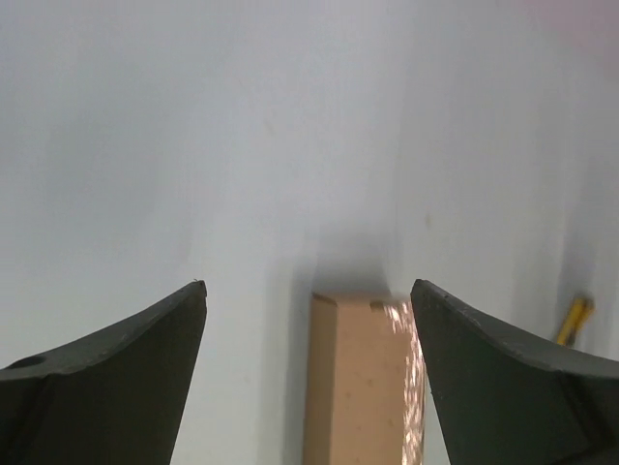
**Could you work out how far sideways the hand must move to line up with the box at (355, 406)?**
Right by 0.036 metres

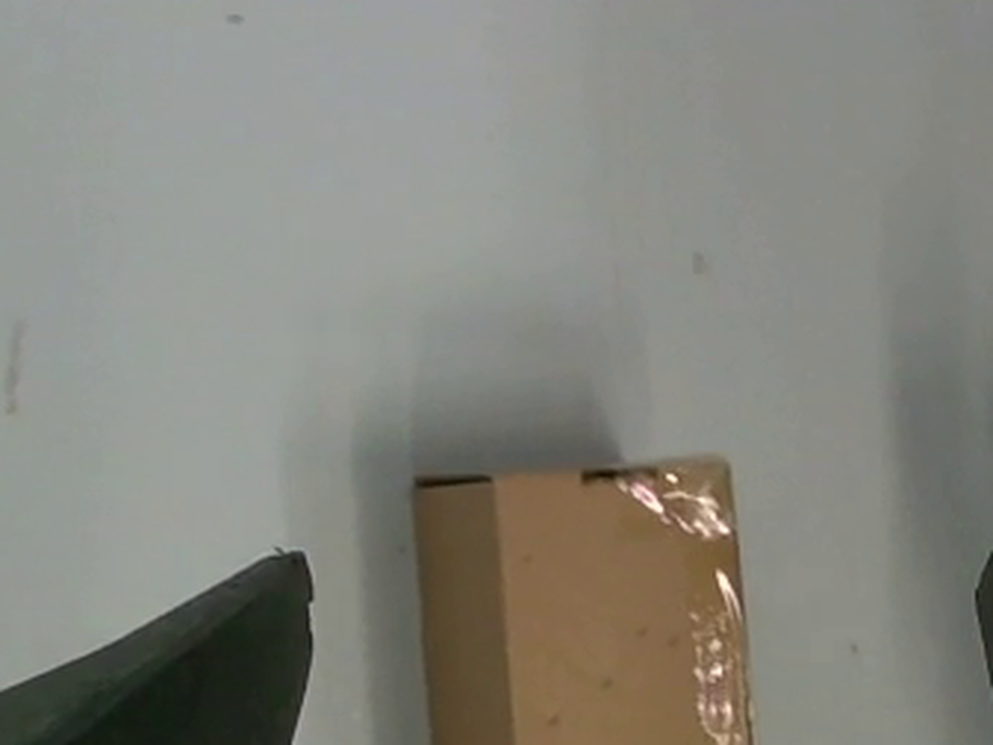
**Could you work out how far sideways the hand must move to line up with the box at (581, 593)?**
Left by 0.020 metres

